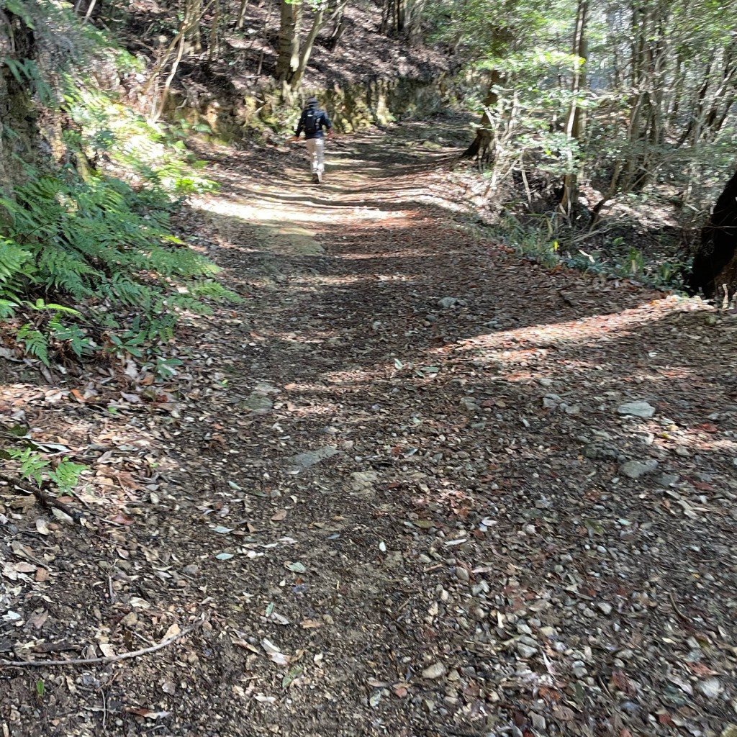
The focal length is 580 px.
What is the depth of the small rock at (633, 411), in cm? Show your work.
Endpoints: (618, 406), (655, 411)
True size ≈ 27.9 cm
Size in pixels = √((655 − 618)² + (411 − 406)²) = 37 px
Depth = focal length × true size ÷ size in pixels = 580 × 27.9 ÷ 37 = 437.4 cm
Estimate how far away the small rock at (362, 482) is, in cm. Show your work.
Endpoints: (351, 479), (378, 479)
True size ≈ 18.2 cm
Size in pixels = 378 − 351 = 27 px
Depth = focal length × true size ÷ size in pixels = 580 × 18.2 ÷ 27 = 391.0 cm
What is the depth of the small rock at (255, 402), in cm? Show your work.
Endpoints: (242, 404), (273, 404)
True size ≈ 24.9 cm
Size in pixels = 273 − 242 = 31 px
Depth = focal length × true size ÷ size in pixels = 580 × 24.9 ÷ 31 = 465.9 cm
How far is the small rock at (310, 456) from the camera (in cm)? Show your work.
Endpoints: (290, 464), (338, 450)
True size ≈ 35.1 cm
Size in pixels = √((338 − 290)² + (464 − 450)²) = 50 px
Depth = focal length × true size ÷ size in pixels = 580 × 35.1 ÷ 50 = 407.2 cm
